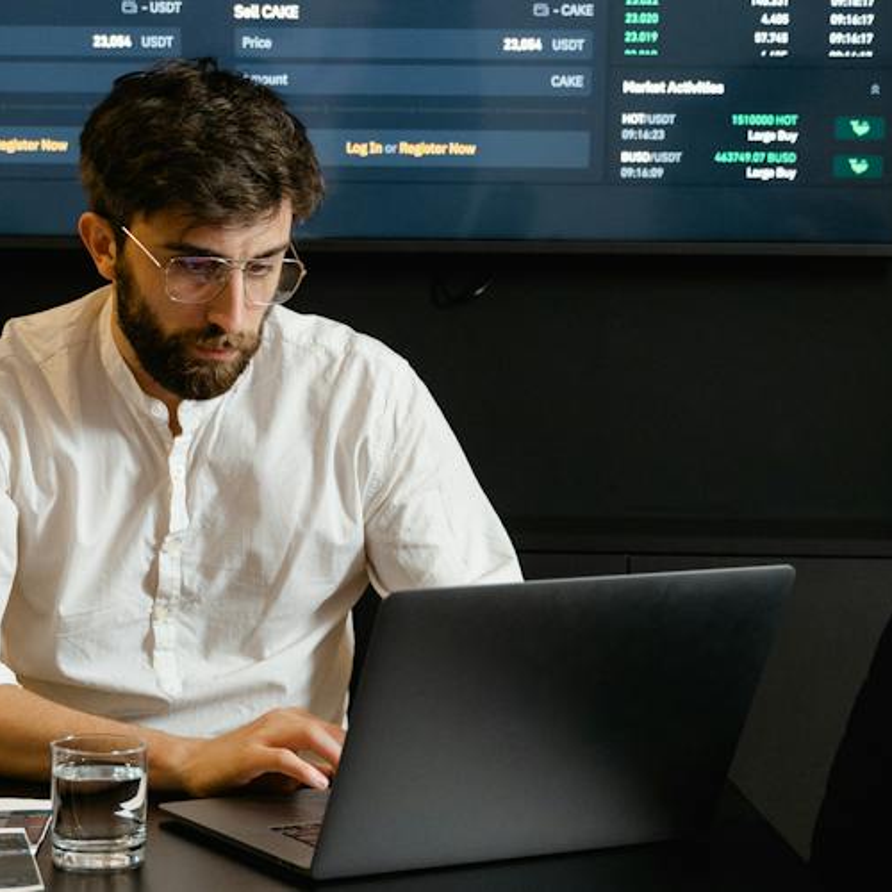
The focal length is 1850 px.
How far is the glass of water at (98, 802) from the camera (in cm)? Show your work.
Opposite edges: (98, 735), (98, 871)
Actual span ≈ 9.6 cm
Span in the image = 871 - 735 = 136 px
Depth = focal length × actual span / span in the image = 1850 × 9.6 / 136 = 130.6 cm
